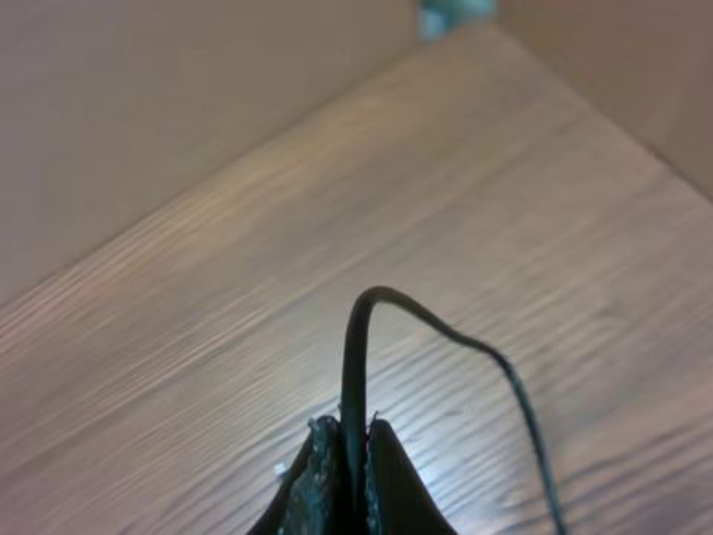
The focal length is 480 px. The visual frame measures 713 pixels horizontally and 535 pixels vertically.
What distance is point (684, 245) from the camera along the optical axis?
0.34 meters

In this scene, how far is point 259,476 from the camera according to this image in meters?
0.36

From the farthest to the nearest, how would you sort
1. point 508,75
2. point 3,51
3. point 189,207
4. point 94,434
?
point 189,207 → point 508,75 → point 94,434 → point 3,51

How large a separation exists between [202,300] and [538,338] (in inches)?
11.09

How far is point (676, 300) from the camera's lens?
1.087ft

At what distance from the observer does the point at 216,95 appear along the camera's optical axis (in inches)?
16.27

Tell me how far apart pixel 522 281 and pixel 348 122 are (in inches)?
8.95

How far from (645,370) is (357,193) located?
0.26 meters

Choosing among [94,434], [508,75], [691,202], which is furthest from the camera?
[508,75]

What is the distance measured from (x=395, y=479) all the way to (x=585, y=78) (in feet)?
1.48

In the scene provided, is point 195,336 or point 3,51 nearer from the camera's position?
point 3,51

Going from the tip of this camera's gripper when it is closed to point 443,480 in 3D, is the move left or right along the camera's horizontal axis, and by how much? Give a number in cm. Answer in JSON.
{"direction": "right", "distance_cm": 5.8}

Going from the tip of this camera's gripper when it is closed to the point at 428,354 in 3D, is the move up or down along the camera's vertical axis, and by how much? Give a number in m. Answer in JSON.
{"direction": "down", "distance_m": 0.031}

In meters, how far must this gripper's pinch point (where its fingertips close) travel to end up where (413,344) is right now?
0.28

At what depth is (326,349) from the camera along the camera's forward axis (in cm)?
38.1

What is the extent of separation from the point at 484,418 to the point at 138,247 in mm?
355

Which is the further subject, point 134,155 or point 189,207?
point 189,207

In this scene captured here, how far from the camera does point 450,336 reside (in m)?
0.36

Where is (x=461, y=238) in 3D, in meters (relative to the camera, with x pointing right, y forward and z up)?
(0.085, 0.391, 0.024)

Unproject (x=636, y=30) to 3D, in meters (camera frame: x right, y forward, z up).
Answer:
(0.209, 0.352, 0.177)

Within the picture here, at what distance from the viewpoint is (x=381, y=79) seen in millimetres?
479

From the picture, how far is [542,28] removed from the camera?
442 millimetres

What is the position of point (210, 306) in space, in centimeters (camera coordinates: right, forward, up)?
(-12.8, 42.6, -3.5)

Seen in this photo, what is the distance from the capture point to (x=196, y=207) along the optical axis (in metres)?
0.47

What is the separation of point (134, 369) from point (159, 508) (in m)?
0.12

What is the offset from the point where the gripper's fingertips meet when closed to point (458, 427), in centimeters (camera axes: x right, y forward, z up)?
(7.0, 24.1, -7.7)

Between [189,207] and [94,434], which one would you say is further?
[189,207]
